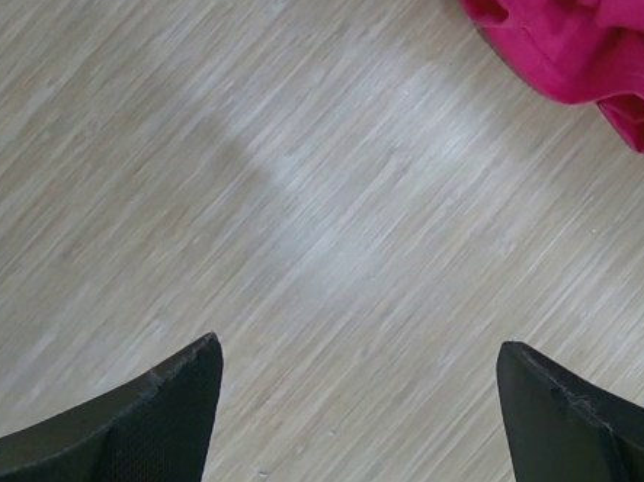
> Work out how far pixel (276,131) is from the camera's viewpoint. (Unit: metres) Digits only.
0.288
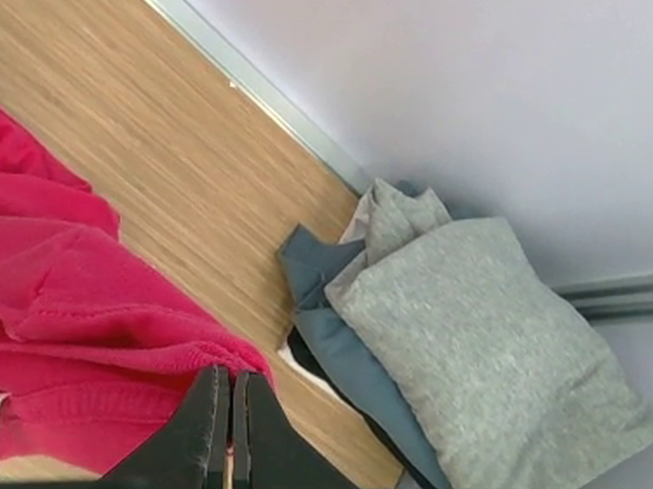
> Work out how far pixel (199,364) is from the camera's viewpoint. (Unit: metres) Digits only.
0.162
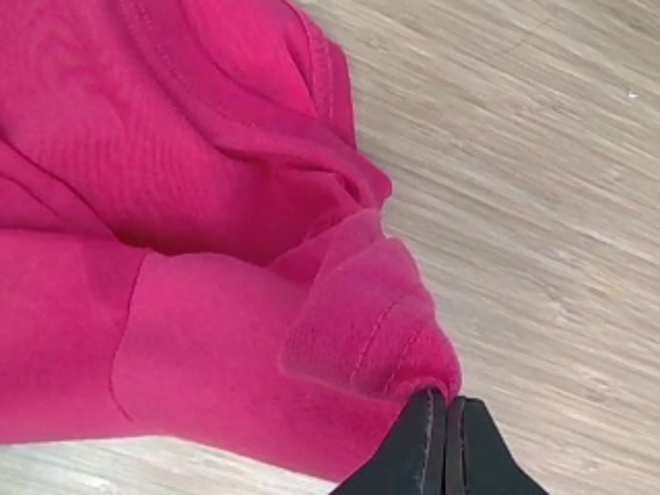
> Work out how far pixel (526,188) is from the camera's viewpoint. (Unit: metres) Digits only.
0.367
